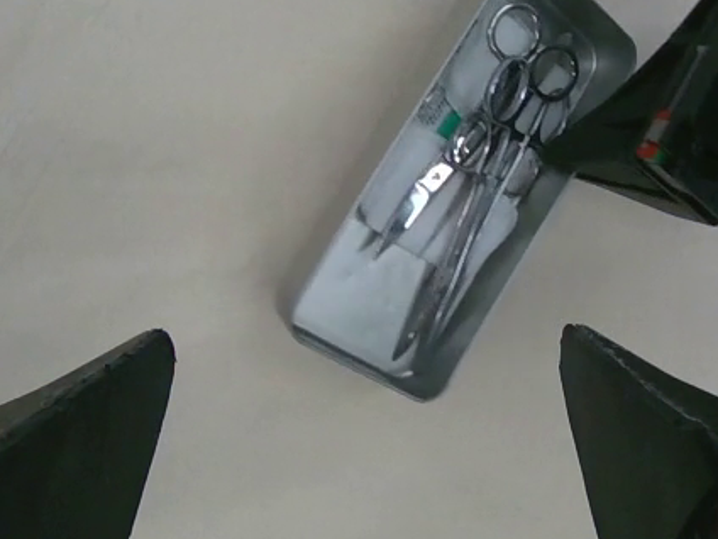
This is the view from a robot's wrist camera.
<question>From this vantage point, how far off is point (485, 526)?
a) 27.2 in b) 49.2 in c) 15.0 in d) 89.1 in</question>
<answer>c</answer>
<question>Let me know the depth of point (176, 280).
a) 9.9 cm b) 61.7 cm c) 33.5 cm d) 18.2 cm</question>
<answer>c</answer>
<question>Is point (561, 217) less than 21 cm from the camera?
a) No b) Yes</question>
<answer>a</answer>
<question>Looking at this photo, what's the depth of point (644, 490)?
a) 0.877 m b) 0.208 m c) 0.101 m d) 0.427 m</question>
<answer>c</answer>
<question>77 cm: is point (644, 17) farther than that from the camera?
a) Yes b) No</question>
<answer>b</answer>
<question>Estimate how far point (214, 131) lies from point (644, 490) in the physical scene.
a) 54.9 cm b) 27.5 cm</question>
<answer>b</answer>
